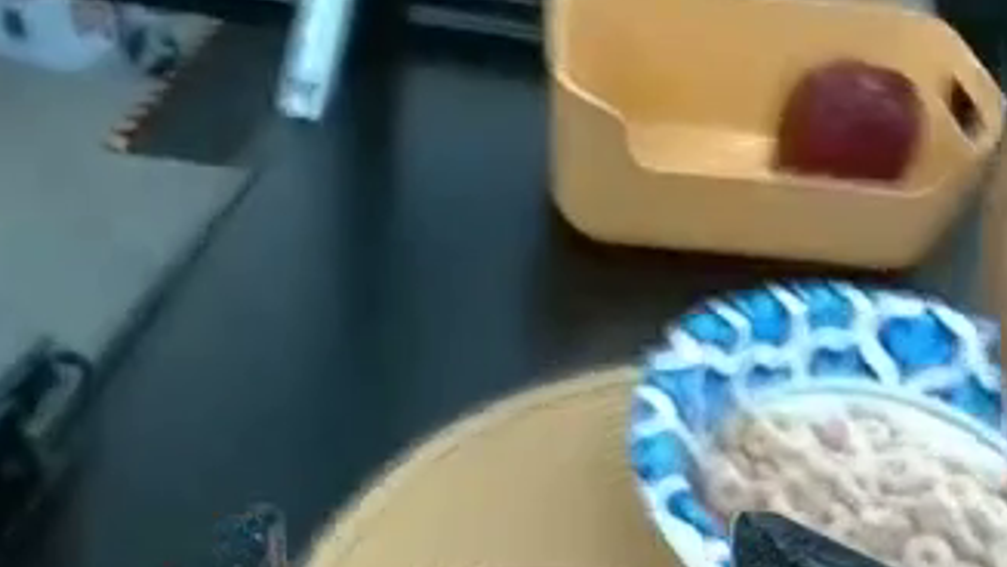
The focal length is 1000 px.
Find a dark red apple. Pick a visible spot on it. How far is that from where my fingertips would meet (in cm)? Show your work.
Where the fingertips would meet: at (522, 551), depth ≈ 10.9 cm
Dark red apple: at (848, 121), depth ≈ 44.7 cm
Forward = object depth - fingertip depth = 44.7 - 10.9 = 33.8 cm
Right of the fingertips ≈ 17.9 cm
Down from the fingertips ≈ -13.5 cm
Total distance = √(forward² + right² + down²) = √(33.8² + 17.9² + (-13.5)²) = 40.6 cm
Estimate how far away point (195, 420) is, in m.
0.388
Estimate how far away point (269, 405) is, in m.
0.397
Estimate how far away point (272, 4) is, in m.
0.657
